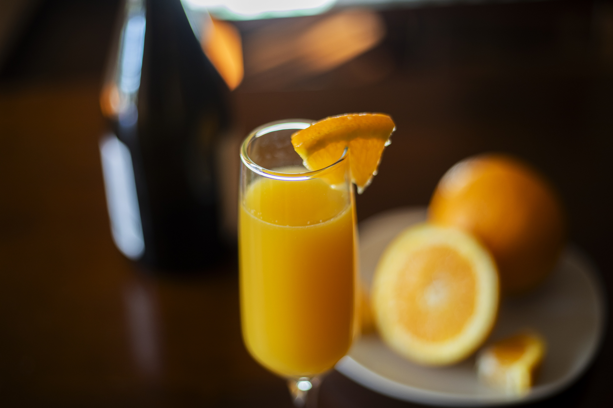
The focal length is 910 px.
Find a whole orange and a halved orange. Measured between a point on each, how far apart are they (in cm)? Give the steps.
Whole orange: at (504, 215), depth ~ 51.1 cm
Halved orange: at (434, 295), depth ~ 49.3 cm
Offset in the image plane ~ 6.0 cm
Depth offset = 51.1 - 49.3 = 1.8 cm
Straight-line distance = sqrt(offset in the image plane**2 + depth offset**2) = sqrt(6.0**2 + 1.8**2) = 6.3 cm
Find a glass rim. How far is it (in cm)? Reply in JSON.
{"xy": [282, 127], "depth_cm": 40.9}
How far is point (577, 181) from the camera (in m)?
0.600
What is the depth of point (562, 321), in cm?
51.5
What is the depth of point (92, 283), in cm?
53.4
